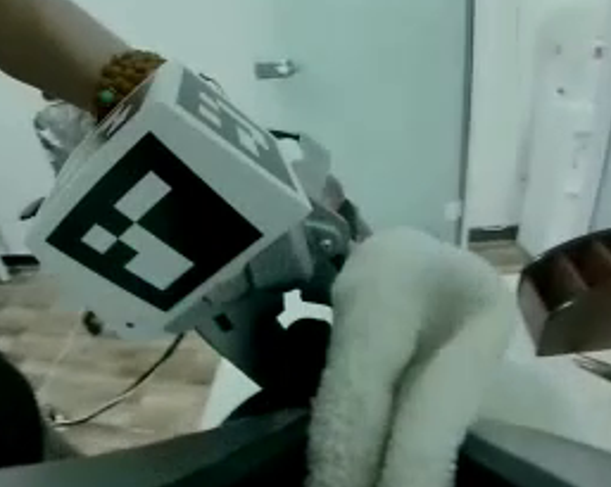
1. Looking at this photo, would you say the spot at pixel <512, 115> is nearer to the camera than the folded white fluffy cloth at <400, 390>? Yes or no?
no
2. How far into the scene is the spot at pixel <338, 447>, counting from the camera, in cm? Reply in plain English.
The spot at pixel <338, 447> appears at a camera distance of 8.1 cm.
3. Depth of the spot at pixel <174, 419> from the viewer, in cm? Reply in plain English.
Relative to the camera, the spot at pixel <174, 419> sits at a depth of 129.2 cm.
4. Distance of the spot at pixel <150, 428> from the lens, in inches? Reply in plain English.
From the lens, the spot at pixel <150, 428> is about 50.2 in away.
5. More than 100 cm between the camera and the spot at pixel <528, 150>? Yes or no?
yes
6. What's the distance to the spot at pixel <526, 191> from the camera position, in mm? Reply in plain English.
In this image, the depth of the spot at pixel <526, 191> is roughly 1656 mm.
